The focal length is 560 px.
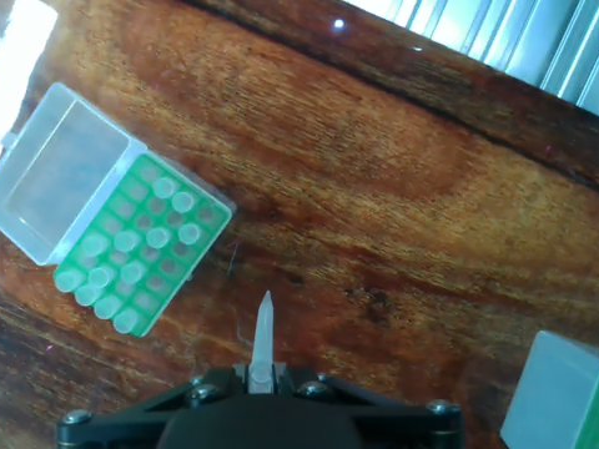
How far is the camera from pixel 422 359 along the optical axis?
1.914ft

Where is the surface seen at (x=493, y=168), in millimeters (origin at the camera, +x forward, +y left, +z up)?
(570, -191, 55)

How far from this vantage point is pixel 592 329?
23.09 inches

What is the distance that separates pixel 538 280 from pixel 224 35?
1.299ft

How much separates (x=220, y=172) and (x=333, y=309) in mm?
180

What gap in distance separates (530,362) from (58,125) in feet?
1.63

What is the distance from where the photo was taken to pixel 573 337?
587 mm

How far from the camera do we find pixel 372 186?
56.7cm

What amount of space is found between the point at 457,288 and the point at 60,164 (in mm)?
400

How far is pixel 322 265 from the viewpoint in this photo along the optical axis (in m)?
0.57

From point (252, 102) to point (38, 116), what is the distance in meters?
0.20

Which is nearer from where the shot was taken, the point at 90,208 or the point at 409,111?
the point at 90,208

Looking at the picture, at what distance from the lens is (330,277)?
0.57 meters

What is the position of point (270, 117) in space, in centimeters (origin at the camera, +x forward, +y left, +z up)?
(55.8, 2.9, 10.6)

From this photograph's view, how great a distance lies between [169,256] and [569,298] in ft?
1.32

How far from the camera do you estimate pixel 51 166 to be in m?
0.49

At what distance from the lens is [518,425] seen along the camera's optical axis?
0.56 metres

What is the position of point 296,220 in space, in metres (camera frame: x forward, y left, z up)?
(0.567, 0.003, 0.004)

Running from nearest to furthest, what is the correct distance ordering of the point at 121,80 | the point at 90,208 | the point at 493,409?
the point at 90,208 → the point at 121,80 → the point at 493,409

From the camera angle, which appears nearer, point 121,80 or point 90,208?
point 90,208

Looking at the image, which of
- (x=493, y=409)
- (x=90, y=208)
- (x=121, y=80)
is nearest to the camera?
(x=90, y=208)

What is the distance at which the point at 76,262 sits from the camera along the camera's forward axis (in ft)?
1.40

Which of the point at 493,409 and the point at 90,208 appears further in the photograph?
the point at 493,409
